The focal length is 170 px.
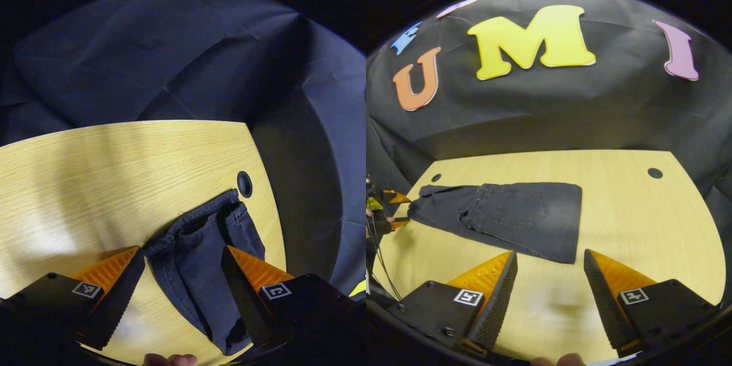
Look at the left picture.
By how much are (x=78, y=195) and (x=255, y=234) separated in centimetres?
22.3

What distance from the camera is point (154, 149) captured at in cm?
18.7

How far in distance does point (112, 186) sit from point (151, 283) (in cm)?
12.0

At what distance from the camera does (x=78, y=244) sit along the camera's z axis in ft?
0.35

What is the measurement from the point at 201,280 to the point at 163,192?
0.13 meters

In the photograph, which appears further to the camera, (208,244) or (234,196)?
(234,196)

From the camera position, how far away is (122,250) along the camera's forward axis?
0.434 feet

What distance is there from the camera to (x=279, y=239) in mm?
379

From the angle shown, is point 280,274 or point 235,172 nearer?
point 280,274

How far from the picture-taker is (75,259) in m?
0.10

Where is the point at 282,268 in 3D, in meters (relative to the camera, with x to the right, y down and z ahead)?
(0.324, 0.315, 0.386)

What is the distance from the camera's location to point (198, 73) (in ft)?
1.09

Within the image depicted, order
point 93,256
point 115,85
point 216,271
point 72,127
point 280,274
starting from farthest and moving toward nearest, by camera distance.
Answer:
point 72,127 > point 115,85 > point 216,271 > point 93,256 > point 280,274

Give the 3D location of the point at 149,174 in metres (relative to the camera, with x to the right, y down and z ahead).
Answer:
(-0.037, -0.010, 0.173)

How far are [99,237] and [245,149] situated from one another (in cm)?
34.5

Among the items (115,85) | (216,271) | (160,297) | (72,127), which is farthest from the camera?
(72,127)

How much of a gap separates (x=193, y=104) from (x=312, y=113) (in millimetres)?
329

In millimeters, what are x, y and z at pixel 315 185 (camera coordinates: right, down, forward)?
(312, 6, 291)

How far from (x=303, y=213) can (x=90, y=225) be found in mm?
452

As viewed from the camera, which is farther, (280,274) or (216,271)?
(216,271)

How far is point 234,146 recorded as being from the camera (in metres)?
0.32

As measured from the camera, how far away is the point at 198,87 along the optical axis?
37.1 cm

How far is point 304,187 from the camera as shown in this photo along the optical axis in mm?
317
